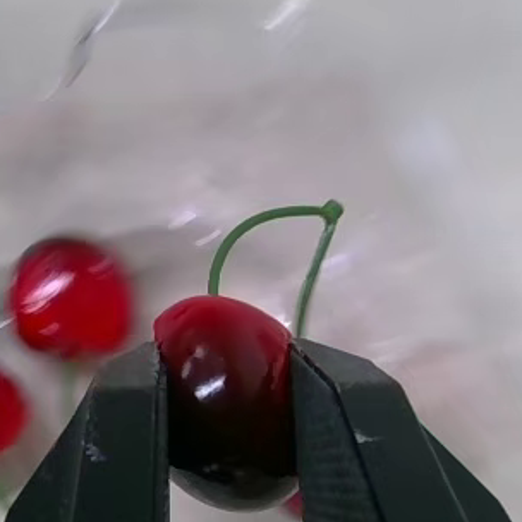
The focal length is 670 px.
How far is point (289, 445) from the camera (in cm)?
9.1
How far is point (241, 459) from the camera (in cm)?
8.9
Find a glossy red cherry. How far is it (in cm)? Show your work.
Pixel: (71, 308)
Edge pixels: (9, 297), (131, 297)
Size in pixels = 131 − 9 = 122 px
Physical size ≈ 3.0 cm
Distance from the camera = focal length × physical size / size in pixels = 670 × 3.0 / 122 = 16.5 cm
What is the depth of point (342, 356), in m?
0.089
